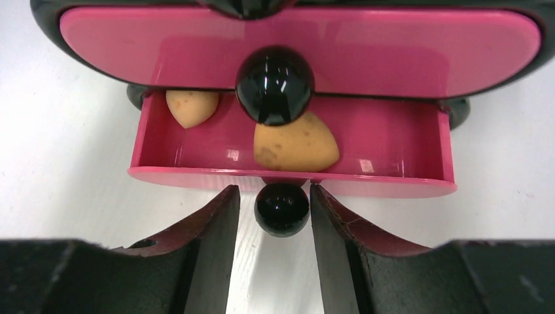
Tell me if the black knob at (274, 89) would slide into a 10 mm opening without touching the sides. Answer yes or no.
No.
